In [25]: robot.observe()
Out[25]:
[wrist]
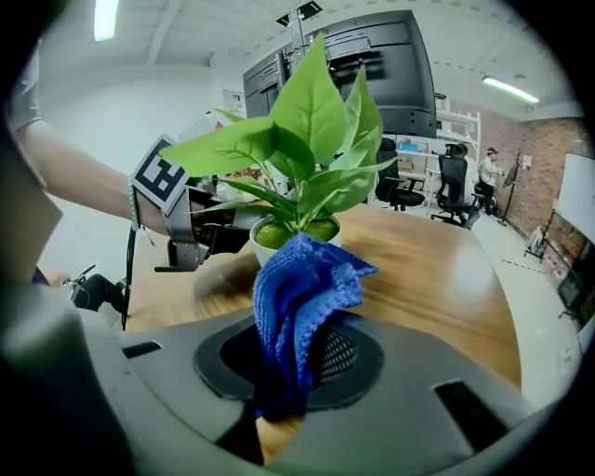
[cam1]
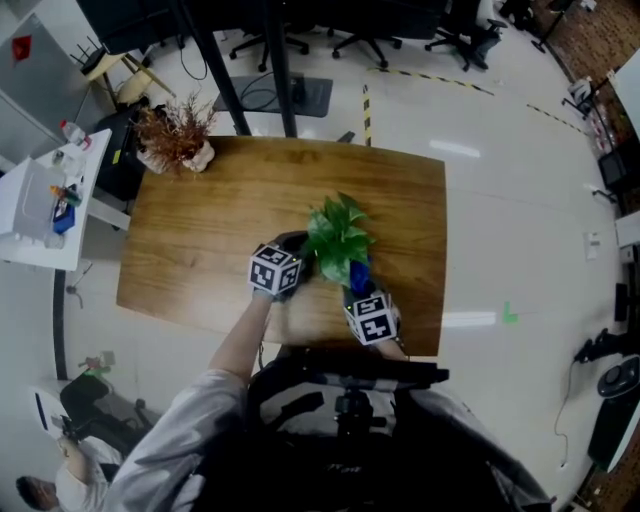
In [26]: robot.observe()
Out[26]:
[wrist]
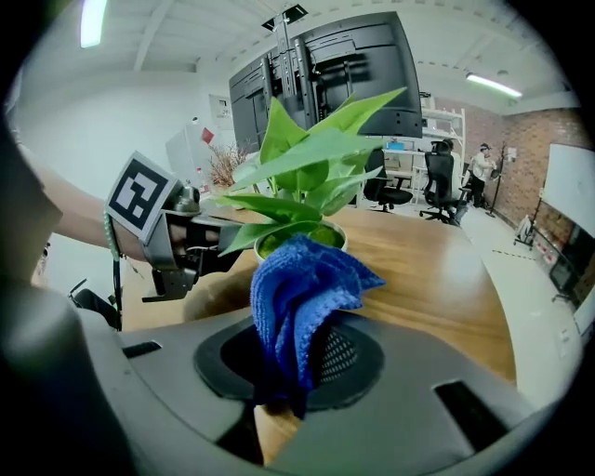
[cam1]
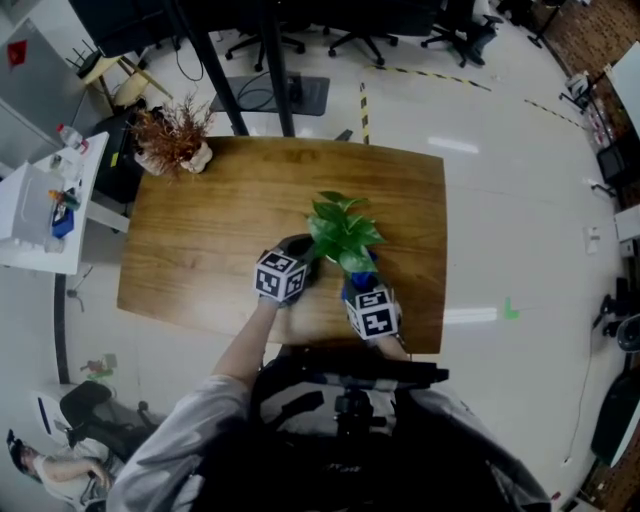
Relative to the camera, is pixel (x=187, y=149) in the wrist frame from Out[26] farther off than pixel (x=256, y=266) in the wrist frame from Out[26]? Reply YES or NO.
YES.
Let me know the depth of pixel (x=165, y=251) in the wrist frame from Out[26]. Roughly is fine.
10 cm, roughly.
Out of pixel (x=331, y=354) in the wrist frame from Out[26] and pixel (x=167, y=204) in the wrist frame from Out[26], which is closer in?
Pixel (x=331, y=354) in the wrist frame from Out[26], I think.
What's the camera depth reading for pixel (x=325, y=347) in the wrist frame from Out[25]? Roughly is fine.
Looks like 7 cm.
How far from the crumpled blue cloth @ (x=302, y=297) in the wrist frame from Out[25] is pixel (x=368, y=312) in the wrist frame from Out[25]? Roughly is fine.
Roughly 10 cm.
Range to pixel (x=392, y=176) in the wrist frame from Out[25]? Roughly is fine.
It's roughly 145 cm from the lens.
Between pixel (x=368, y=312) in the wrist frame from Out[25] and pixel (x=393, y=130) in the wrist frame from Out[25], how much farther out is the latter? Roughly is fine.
Around 28 cm deeper.
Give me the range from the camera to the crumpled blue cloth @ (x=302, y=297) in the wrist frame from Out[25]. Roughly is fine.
It's roughly 8 cm from the lens.
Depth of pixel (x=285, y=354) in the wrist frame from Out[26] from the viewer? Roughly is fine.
7 cm or so.
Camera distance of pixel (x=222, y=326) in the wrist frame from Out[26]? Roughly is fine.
Somewhere near 6 cm.
